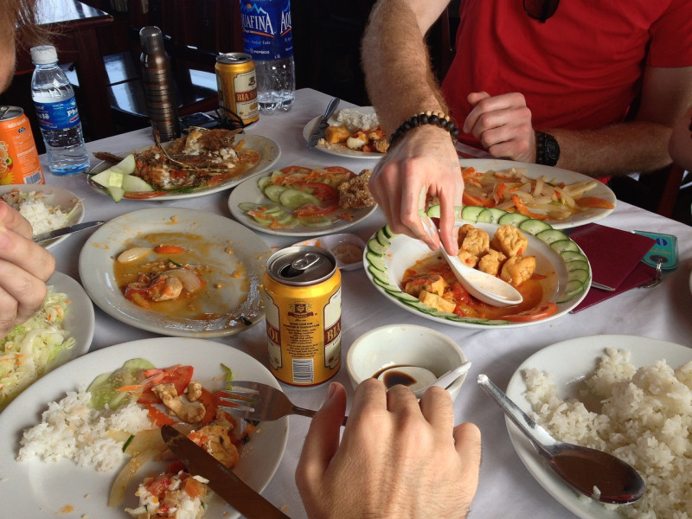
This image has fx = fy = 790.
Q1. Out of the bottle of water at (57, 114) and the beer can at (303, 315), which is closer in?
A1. The beer can.

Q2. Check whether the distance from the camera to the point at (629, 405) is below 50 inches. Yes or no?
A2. Yes.

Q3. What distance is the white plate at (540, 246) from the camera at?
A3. 34.5 inches.

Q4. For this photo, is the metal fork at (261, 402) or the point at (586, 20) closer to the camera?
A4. The metal fork at (261, 402).

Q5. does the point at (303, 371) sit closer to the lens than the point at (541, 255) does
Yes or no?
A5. Yes.

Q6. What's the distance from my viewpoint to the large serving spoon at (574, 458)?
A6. 24.6 inches.

